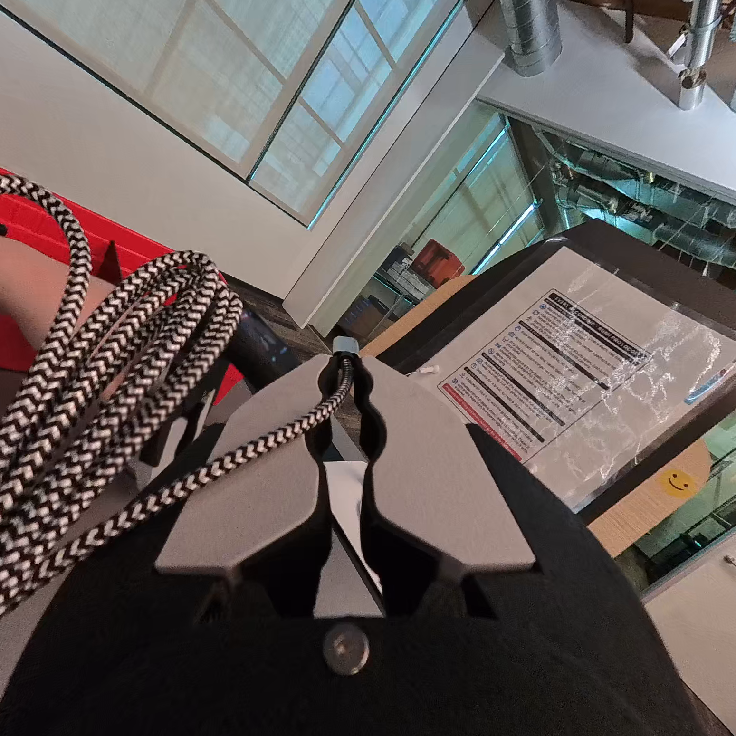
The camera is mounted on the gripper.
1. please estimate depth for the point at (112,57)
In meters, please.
2.088 meters.
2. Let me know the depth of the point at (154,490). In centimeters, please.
7.4 centimeters.
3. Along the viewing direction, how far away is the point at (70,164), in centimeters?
220.6 centimeters.
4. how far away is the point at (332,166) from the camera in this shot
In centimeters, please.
331.1 centimeters.
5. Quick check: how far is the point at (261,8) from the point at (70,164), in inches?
58.1 inches.
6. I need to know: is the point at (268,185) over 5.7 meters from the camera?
No.
